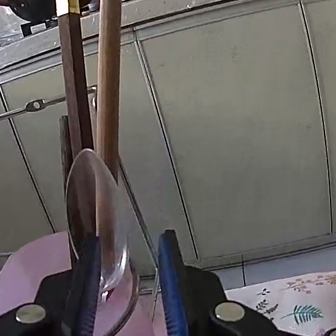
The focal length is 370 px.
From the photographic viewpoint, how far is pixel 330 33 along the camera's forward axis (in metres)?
0.77

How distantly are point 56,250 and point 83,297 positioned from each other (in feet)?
0.23

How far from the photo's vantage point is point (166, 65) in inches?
33.04

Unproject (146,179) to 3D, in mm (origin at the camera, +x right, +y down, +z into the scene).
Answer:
(-54, 30, 962)

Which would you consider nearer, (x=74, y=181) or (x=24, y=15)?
(x=74, y=181)

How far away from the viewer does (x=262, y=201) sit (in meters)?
0.96

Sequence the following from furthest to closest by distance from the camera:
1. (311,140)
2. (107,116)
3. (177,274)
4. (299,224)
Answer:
(299,224)
(311,140)
(107,116)
(177,274)

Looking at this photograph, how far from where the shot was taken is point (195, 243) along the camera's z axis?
1035 millimetres

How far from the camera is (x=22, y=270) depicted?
0.469 ft

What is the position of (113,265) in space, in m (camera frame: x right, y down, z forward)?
(-0.017, 0.032, 0.118)

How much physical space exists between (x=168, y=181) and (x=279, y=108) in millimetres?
334

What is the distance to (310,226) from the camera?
986mm

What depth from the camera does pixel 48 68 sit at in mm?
865

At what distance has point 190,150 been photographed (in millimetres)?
919

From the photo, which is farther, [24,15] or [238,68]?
[24,15]

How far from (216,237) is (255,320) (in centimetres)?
96.5

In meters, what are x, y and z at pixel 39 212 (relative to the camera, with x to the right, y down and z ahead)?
(-0.371, 0.131, 1.037)

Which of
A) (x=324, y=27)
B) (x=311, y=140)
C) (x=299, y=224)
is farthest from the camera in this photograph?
(x=299, y=224)

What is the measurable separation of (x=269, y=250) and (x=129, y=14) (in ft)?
2.40

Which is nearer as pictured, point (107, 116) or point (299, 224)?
point (107, 116)

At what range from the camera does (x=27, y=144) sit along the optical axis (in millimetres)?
952

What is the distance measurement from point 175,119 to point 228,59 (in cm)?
19.1

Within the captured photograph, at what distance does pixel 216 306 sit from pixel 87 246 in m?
0.04
